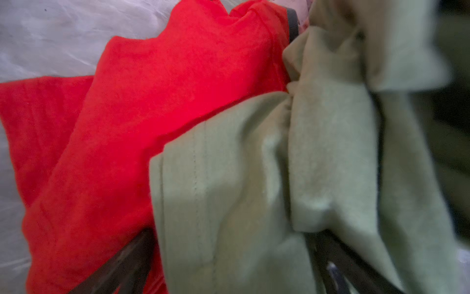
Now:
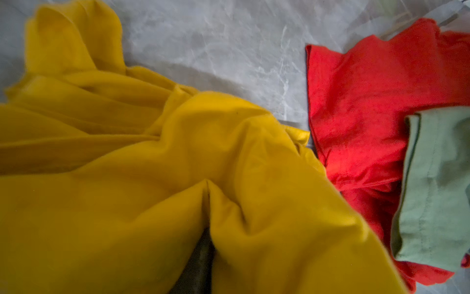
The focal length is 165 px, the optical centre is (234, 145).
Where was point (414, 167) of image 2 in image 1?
[170, 261]
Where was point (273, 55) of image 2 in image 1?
out of view
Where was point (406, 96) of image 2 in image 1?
[160, 118]
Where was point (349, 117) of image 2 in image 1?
[64, 194]
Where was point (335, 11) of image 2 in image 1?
[77, 18]
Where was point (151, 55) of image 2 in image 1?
out of view
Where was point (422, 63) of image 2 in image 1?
[184, 56]
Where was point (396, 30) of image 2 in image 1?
hidden
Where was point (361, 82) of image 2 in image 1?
[87, 120]
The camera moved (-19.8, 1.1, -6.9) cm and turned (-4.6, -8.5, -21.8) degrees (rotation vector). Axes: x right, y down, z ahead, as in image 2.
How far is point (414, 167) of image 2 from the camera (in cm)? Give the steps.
Same point in image 1: (170, 261)
Lens distortion: small, but non-square pixels can throw off triangulation
Depth ≈ 15.1 cm
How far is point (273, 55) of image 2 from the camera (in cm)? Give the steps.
Same point in image 1: out of view, so can't triangulate
Depth ≈ 18.2 cm
